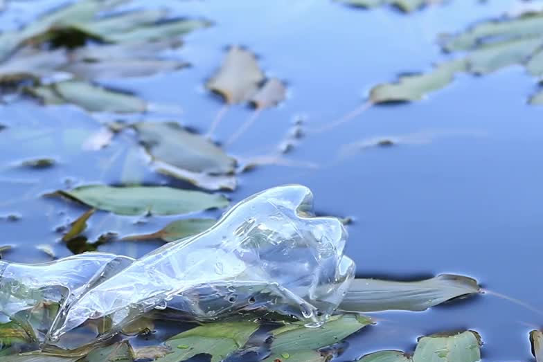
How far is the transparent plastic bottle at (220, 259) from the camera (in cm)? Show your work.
Endpoints: (61, 309), (349, 288)
True size ≈ 16.6 cm
Size in pixels = √((349 − 61)² + (309 − 288)²) = 289 px
Focal length ≈ 1970 px
Depth = focal length × true size / size in pixels = 1970 × 16.6 / 289 = 113.2 cm
